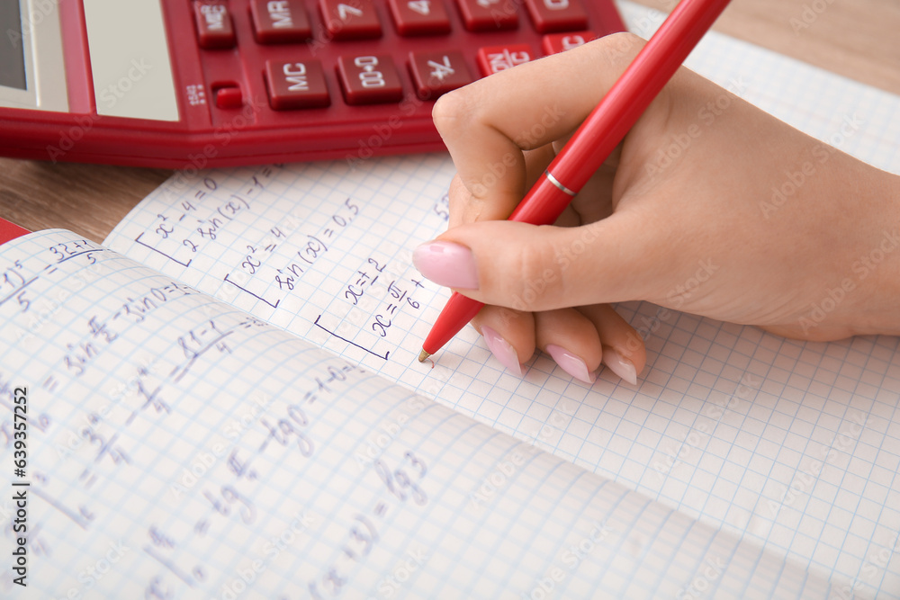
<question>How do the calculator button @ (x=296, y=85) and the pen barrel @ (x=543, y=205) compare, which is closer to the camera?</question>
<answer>The pen barrel is nearer the lens.</answer>
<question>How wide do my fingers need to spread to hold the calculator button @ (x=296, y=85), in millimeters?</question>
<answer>It measures about 16 millimeters.</answer>
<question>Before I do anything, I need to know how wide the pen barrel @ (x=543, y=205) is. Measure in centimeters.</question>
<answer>About 0.8 centimeters.</answer>
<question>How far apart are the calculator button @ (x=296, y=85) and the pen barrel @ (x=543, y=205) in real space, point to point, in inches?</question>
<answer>Estimated: 3.1 inches.</answer>
